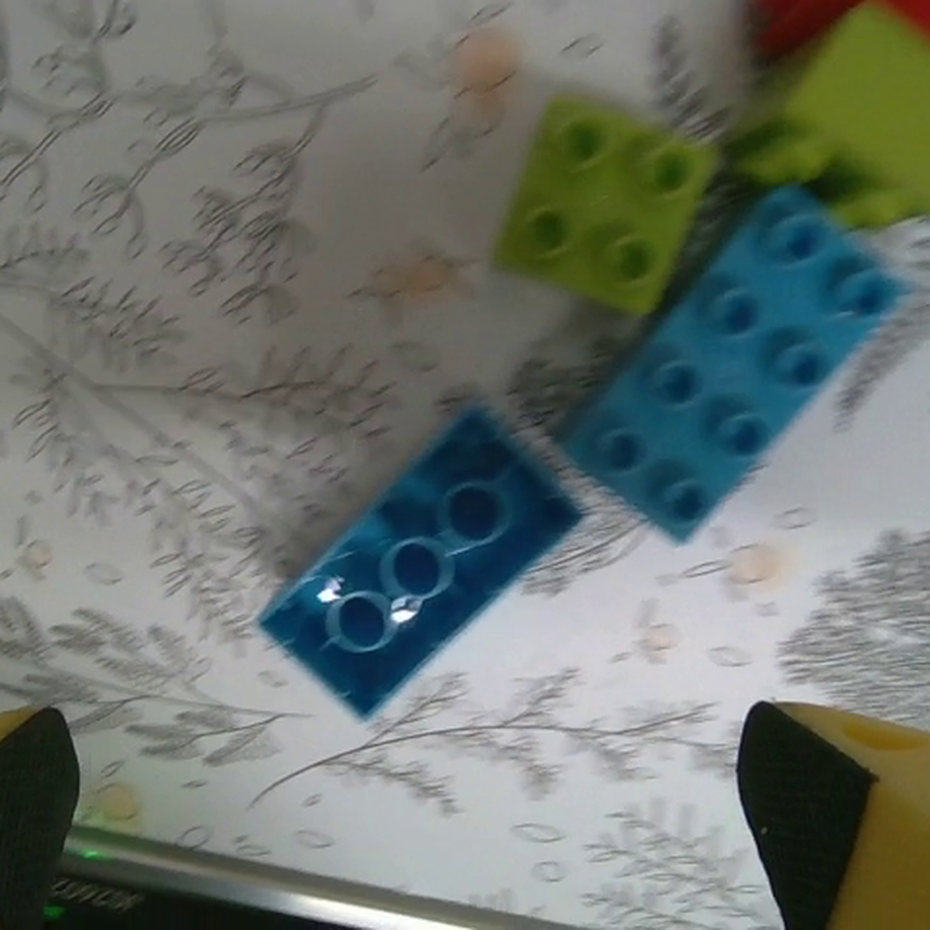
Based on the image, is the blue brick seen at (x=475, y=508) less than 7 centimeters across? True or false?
True

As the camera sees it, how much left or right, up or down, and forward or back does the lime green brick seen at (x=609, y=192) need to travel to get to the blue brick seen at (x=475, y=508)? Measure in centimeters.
Left by 2.3 centimeters, down by 5.8 centimeters and forward by 1.2 centimeters

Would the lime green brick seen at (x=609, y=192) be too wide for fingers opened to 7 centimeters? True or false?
False

